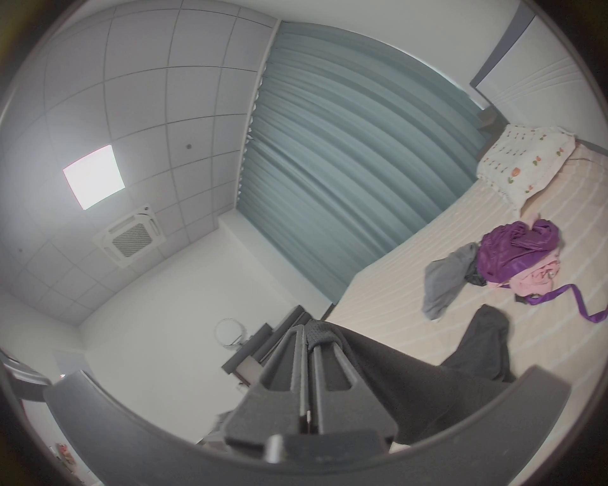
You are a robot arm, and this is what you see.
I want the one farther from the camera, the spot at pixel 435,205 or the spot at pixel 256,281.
the spot at pixel 256,281

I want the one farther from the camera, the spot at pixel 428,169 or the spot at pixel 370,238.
the spot at pixel 370,238

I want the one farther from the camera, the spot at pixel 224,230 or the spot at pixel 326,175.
the spot at pixel 224,230

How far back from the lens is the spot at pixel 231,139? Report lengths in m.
2.03 metres

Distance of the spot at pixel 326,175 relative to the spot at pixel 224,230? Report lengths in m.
2.43 metres

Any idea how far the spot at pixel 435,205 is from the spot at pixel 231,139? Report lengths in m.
2.67 metres

